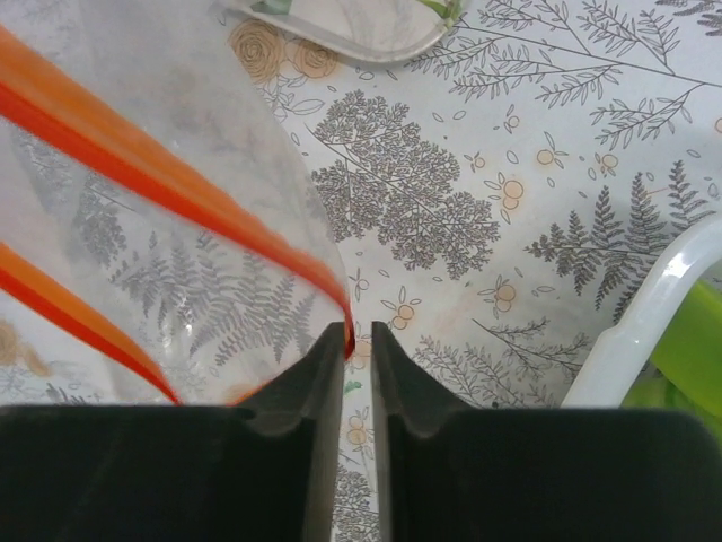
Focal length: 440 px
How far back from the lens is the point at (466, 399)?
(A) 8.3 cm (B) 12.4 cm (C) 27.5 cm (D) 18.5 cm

C

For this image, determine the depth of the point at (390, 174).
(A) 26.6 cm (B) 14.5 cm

A

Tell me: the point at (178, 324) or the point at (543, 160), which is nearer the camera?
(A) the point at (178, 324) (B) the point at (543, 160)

B

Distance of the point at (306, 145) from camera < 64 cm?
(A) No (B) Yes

B

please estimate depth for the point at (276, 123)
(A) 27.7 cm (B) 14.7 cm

A

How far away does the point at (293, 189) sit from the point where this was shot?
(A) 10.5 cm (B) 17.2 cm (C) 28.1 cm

C

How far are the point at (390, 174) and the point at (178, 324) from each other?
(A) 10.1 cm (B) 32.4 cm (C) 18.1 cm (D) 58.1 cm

C

